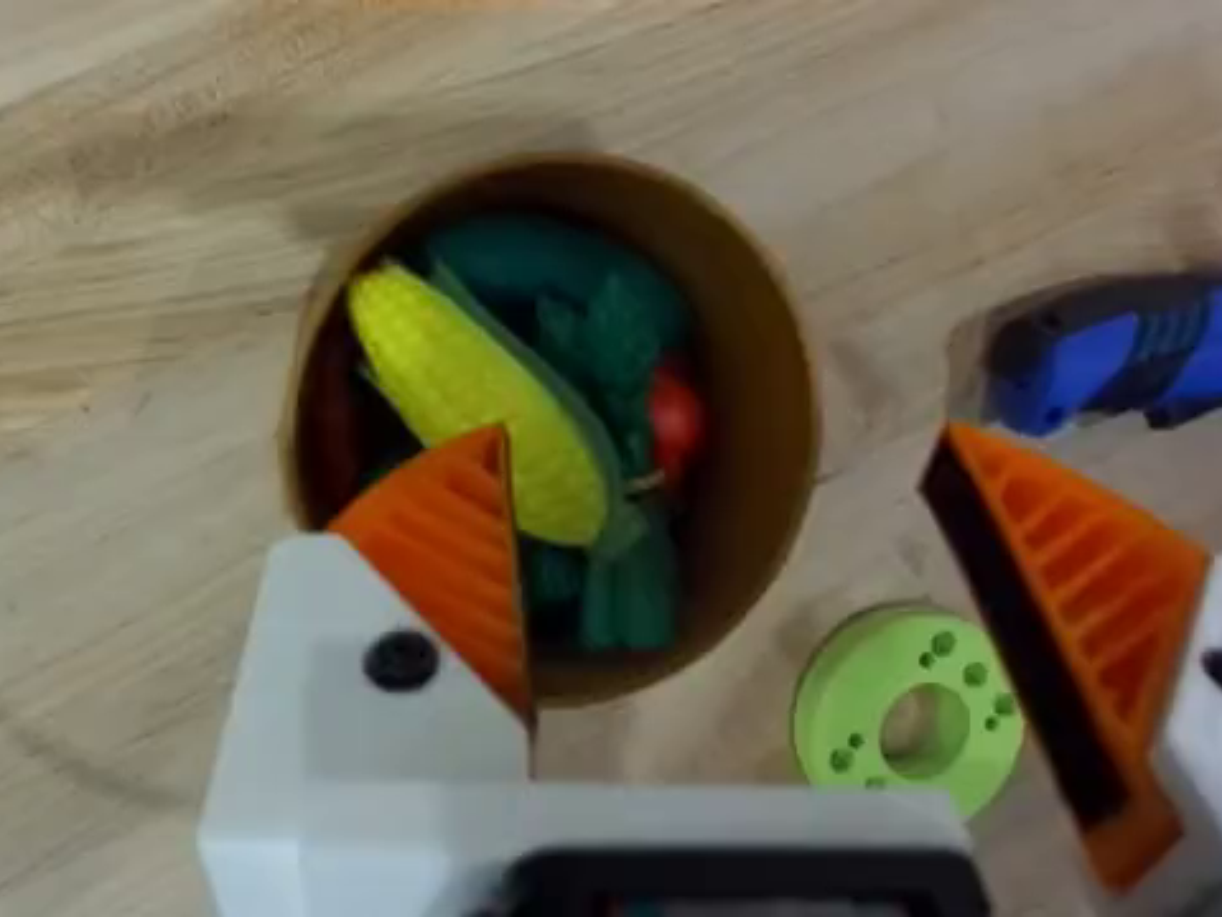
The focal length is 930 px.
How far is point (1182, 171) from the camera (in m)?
0.358
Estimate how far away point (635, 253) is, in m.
0.276
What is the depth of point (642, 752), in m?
0.349
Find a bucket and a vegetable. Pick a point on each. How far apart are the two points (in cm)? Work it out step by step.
Bucket: at (770, 383), depth ≈ 27.9 cm
Vegetable: at (675, 424), depth ≈ 29.3 cm
Gap across the image ≈ 2.8 cm
Depth gap = 29.3 - 27.9 = 1.4 cm
Straight-line distance = sqrt(gap across the image^2 + depth gap^2) = sqrt(2.8^2 + 1.4^2) = 3.1 cm
